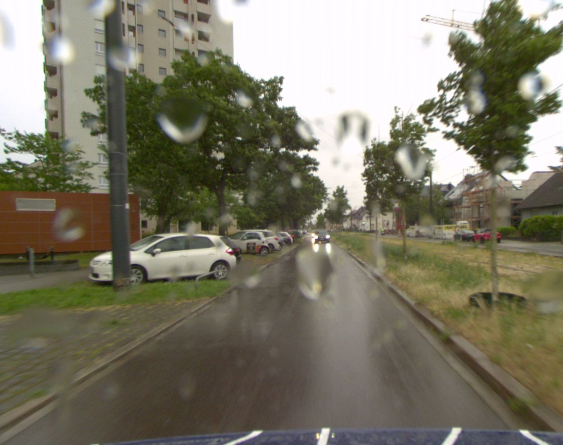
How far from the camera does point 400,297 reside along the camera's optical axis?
835 cm

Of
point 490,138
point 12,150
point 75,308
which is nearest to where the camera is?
point 490,138

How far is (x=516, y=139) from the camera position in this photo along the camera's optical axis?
561 cm

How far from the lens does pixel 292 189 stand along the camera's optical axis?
1841 inches

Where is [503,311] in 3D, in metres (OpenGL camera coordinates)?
(3.55, -1.42, -5.74)

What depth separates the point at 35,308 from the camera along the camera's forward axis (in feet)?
27.7

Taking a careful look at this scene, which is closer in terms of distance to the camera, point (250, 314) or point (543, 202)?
point (250, 314)

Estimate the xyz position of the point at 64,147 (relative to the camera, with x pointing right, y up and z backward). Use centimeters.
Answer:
(-1494, 519, -2953)

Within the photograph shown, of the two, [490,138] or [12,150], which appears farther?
[12,150]

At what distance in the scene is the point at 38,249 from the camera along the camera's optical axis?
22978 millimetres

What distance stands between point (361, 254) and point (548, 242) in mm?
23003

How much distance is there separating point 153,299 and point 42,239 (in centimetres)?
1707

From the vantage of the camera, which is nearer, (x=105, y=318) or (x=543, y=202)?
(x=105, y=318)

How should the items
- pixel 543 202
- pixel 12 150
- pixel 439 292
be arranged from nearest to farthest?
pixel 439 292 < pixel 12 150 < pixel 543 202

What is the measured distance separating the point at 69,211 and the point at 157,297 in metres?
16.9

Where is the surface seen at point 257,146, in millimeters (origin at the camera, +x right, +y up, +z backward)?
(-1000, 3617, -18932)

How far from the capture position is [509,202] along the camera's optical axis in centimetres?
4961

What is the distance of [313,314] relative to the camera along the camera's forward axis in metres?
7.60

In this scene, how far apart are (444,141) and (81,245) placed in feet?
73.8

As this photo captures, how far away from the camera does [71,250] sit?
23.6 meters

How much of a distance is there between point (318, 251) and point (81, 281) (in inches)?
673

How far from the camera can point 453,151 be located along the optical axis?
6207 millimetres

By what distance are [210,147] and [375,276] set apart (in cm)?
1014
